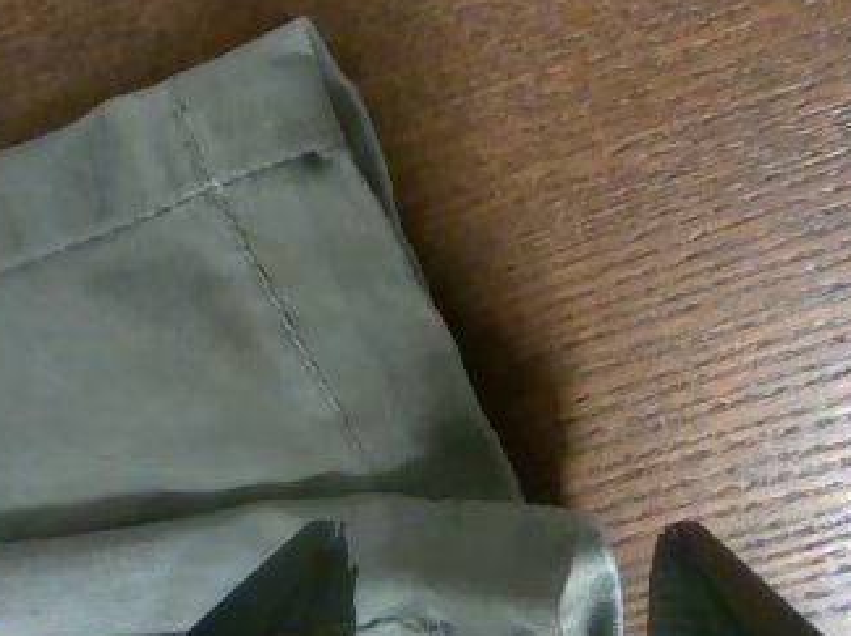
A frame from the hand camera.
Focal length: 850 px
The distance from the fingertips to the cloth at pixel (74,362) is 6cm.
